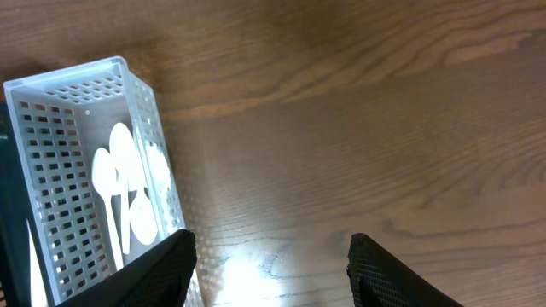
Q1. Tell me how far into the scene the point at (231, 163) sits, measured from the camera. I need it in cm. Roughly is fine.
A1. 36 cm

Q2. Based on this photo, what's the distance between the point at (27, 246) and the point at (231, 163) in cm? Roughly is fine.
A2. 29 cm

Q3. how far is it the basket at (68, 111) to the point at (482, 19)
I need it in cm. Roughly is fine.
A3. 55 cm

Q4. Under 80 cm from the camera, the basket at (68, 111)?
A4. Yep

